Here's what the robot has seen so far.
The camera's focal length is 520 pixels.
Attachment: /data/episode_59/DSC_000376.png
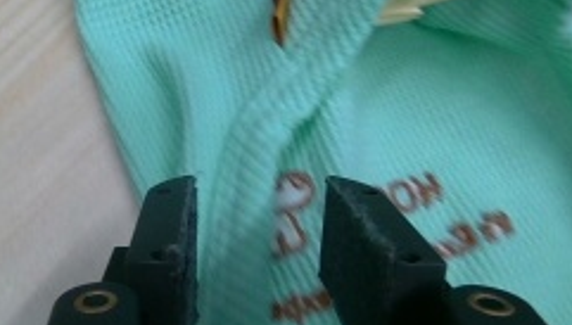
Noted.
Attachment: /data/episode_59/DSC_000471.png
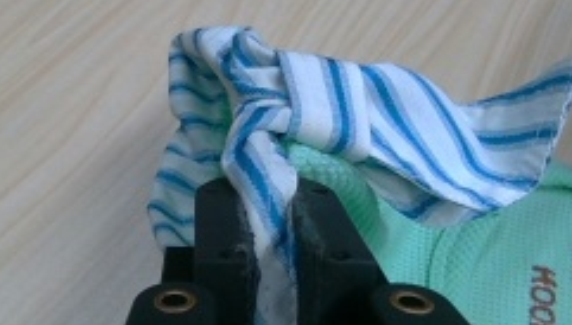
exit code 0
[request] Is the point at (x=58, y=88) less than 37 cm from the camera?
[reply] yep
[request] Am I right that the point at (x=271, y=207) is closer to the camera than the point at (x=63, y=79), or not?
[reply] yep
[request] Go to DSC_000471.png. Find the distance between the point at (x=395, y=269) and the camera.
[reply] 21.0 cm
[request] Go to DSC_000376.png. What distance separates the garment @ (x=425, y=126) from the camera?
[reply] 15.1 cm
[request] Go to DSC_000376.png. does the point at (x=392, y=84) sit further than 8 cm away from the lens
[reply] yep
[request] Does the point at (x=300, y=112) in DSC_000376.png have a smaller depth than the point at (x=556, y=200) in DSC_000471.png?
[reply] yep
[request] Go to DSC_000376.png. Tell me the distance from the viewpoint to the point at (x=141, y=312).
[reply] 7.2 cm
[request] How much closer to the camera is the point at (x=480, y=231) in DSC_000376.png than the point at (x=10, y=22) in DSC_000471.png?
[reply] 12.2 cm
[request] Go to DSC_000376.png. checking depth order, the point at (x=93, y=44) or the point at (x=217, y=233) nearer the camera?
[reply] the point at (x=217, y=233)
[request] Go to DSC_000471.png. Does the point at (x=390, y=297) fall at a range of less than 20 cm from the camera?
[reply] yep
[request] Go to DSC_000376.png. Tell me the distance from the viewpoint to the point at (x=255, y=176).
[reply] 11.0 cm
